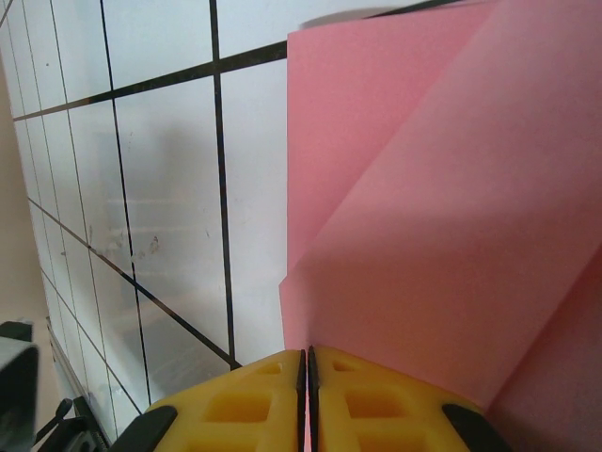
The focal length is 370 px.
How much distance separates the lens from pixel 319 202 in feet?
0.281

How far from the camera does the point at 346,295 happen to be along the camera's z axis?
83mm

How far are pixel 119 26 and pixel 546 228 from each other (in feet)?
0.593

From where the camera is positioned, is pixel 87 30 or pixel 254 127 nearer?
pixel 254 127

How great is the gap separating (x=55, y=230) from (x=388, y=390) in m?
0.413

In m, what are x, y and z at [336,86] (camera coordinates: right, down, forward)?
(0.007, -0.029, 0.076)

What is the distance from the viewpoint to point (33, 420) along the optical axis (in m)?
0.119

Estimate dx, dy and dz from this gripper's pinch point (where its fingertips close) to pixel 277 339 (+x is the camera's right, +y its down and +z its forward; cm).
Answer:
(-0.9, -0.2, 1.8)

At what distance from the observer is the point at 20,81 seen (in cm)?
38.0

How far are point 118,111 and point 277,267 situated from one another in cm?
13.1

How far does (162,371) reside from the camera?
199 millimetres

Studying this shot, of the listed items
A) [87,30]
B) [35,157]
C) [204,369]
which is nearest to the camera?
[204,369]

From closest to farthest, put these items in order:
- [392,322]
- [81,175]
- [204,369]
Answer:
1. [392,322]
2. [204,369]
3. [81,175]

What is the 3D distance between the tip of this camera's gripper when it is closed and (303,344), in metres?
0.007

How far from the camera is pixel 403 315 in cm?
7.2

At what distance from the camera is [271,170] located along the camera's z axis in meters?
0.100

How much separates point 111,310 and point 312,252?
22.3 centimetres

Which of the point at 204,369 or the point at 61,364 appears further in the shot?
the point at 61,364

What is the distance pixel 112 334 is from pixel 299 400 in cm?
24.9

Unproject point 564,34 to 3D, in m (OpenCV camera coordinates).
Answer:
(0.035, -0.026, 0.048)

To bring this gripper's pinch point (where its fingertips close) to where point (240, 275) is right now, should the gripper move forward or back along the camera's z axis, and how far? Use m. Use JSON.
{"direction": "forward", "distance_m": 0.028}

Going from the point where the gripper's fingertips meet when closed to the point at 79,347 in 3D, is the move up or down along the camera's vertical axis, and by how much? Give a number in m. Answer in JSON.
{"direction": "down", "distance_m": 0.091}

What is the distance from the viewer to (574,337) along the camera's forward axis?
0.052 meters

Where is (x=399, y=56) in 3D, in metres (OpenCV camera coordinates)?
(0.017, -0.030, 0.065)

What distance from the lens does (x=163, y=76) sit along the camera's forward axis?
0.452 feet

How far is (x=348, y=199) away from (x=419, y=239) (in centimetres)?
1.8

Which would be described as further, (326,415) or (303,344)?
(303,344)
